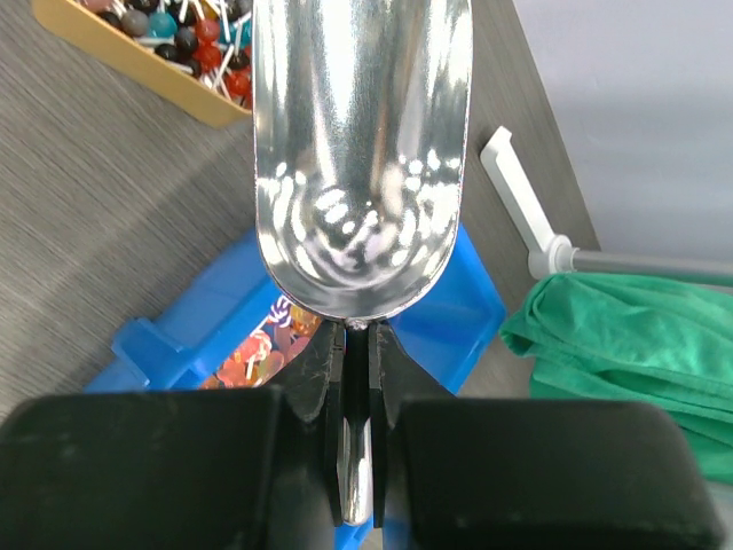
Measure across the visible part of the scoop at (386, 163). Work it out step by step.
Real size ≈ 5.7 cm
Edge pixels: (255, 163), (464, 163)
Apparent size = 464 − 255 = 209 px
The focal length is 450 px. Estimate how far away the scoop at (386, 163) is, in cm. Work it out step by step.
Depth = focal length × real size / apparent size = 450 × 5.7 / 209 = 12.3 cm
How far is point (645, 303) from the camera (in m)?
0.241
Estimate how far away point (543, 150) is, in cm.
53.0
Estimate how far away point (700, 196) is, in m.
0.506
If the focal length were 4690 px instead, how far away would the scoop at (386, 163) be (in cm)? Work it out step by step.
Depth = focal length × real size / apparent size = 4690 × 5.7 / 209 = 127.9 cm
